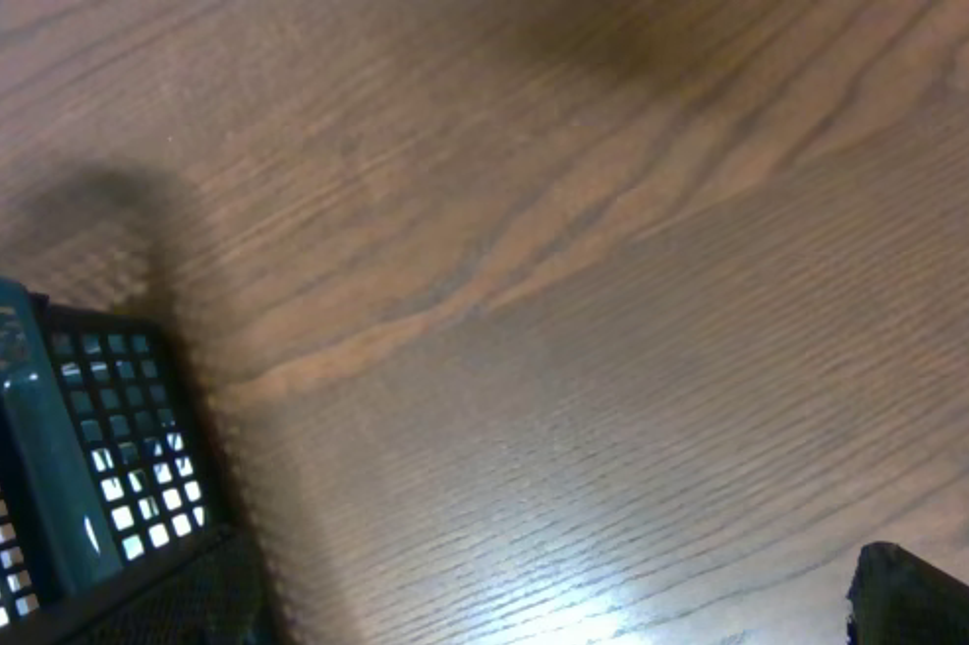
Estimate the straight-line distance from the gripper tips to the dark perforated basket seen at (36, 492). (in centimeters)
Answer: 34 centimeters
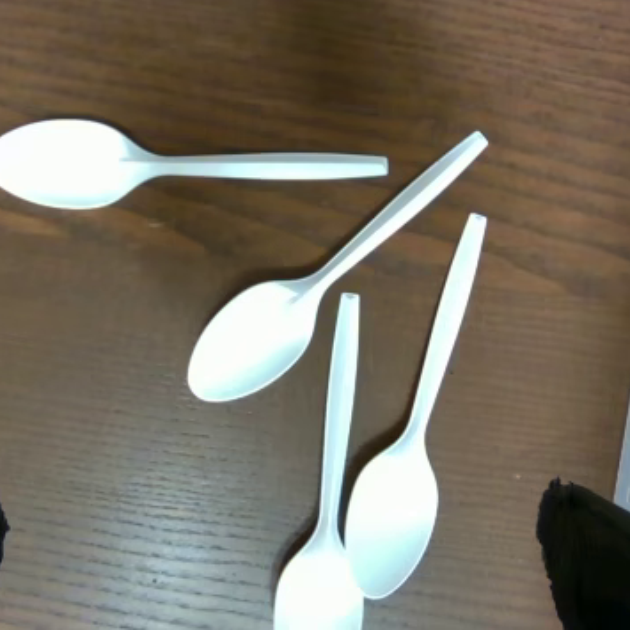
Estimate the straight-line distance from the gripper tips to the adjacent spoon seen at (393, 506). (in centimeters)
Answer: 17 centimeters
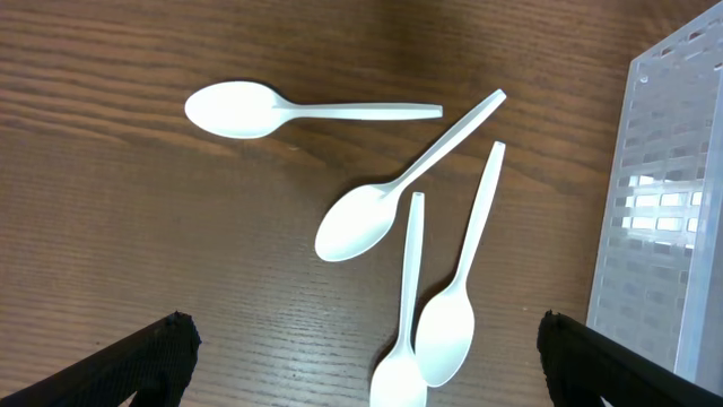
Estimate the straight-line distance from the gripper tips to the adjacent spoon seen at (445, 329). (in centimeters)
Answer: 17 centimeters
